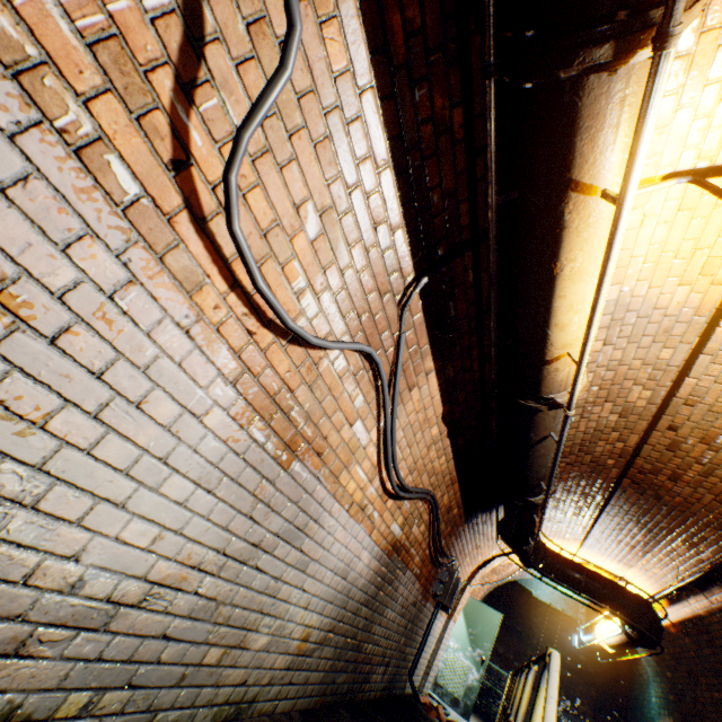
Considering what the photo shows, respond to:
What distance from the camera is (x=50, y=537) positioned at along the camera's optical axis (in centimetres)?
108

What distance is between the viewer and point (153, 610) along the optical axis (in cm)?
146

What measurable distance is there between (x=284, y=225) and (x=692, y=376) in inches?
144

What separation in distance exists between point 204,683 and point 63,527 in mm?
1333

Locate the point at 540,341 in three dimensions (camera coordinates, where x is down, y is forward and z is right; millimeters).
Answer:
(-118, 2158, 1076)

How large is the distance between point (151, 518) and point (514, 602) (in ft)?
55.0

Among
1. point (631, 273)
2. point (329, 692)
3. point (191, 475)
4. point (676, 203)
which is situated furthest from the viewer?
point (329, 692)

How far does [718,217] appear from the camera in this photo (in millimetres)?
2270

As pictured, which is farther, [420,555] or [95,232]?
[420,555]

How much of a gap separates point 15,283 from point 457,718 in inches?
387

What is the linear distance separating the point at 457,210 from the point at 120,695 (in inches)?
107

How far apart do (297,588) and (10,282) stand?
7.35ft

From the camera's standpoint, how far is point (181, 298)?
121 cm

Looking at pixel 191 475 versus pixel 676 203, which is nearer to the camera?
pixel 191 475

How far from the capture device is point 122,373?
3.69 feet

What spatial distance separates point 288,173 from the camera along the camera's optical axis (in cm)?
137

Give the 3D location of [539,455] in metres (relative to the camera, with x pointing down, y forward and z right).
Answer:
(0.84, 3.23, 1.60)

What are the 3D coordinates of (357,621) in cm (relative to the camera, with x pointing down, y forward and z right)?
(240, 334, -4)

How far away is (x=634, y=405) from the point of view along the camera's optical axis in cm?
381

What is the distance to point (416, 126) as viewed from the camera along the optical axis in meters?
1.66

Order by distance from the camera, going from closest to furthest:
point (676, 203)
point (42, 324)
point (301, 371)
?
point (42, 324) < point (301, 371) < point (676, 203)

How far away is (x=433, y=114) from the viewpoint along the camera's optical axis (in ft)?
5.48

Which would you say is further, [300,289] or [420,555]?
[420,555]
